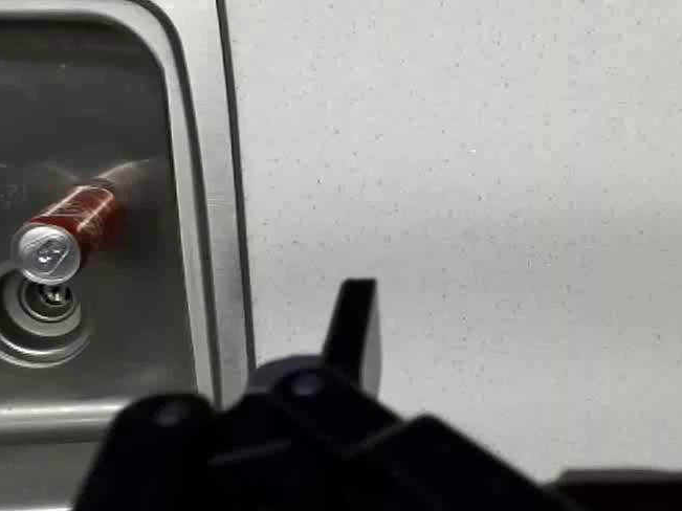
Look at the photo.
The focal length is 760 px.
[request] what is distance of the can at [84, 214] to the camera
Answer in centimeters. Return JSON.
[reply] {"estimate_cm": 68.4}
[request] What's the camera depth reading for the spot at [303, 43]? Answer in centimeters. Return JSON.
[reply] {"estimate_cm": 56.5}
[request] delta depth the spot at [135, 121] vs the spot at [401, 106]? Answer in centimeters. Return JSON.
[reply] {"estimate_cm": 13.6}
[request] Estimate the distance from the camera to the spot at [152, 260]. Answer in centimeters. Return JSON.
[reply] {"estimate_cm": 76.4}
[request] How far back from the lens is the spot at [280, 10]? Answer in centimeters. Return JSON.
[reply] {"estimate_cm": 55.8}
[request] I'm checking: the spot at [611, 238] further than 90 centimeters from the camera? Return JSON.
[reply] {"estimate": false}
[request] Camera-to-spot at [556, 362] range? Answer in centimeters. Return JSON.
[reply] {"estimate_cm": 65.3}
